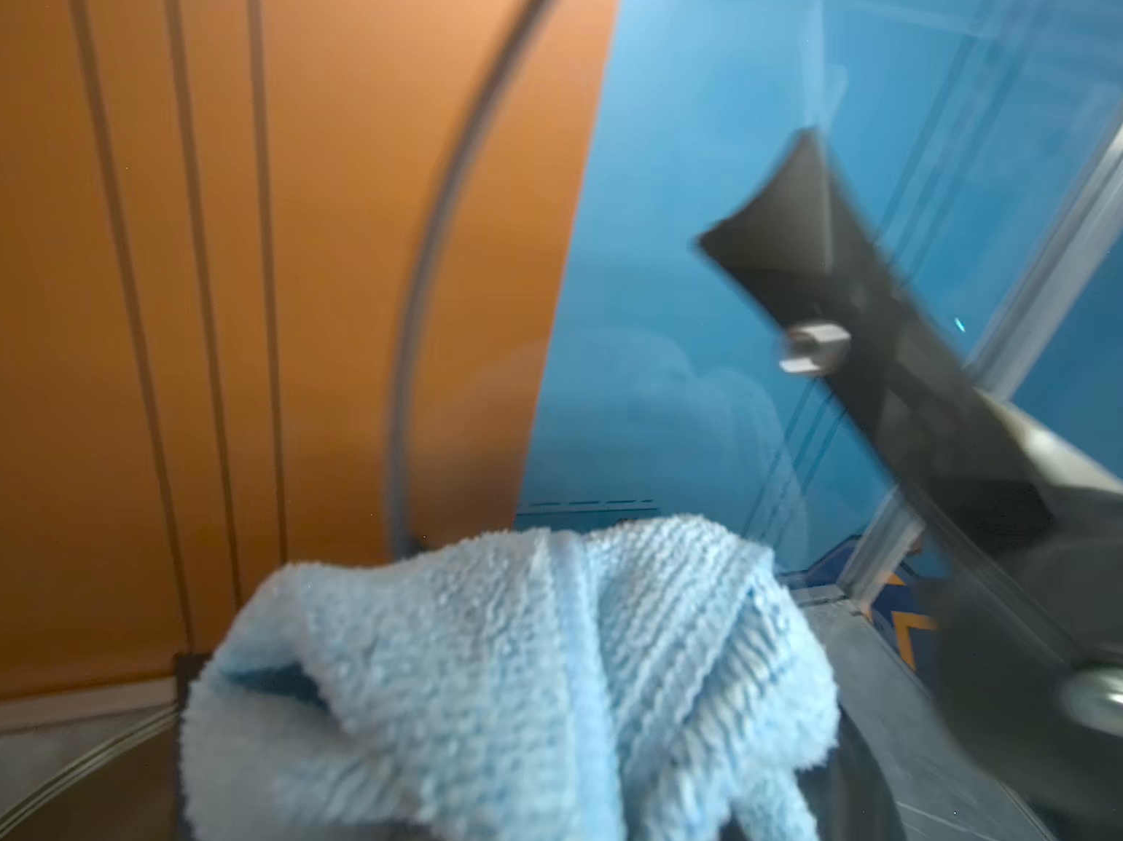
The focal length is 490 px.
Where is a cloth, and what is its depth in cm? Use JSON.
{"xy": [511, 690], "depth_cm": 5.9}
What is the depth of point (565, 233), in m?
0.383
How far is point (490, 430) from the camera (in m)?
0.445
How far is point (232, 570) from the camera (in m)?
0.420
